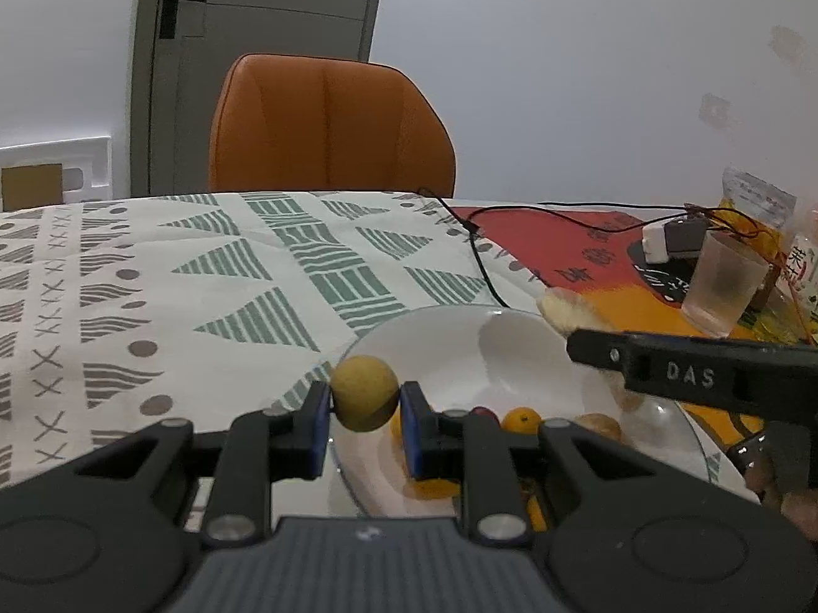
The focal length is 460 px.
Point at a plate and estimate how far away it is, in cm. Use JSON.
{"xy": [501, 360], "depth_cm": 27.4}
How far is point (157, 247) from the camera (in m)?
0.358
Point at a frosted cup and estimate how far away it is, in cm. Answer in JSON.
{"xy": [729, 273], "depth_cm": 36.8}
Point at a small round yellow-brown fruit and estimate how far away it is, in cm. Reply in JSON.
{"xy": [363, 382], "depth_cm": 14.7}
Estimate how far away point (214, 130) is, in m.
0.624
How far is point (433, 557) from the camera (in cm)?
5.3
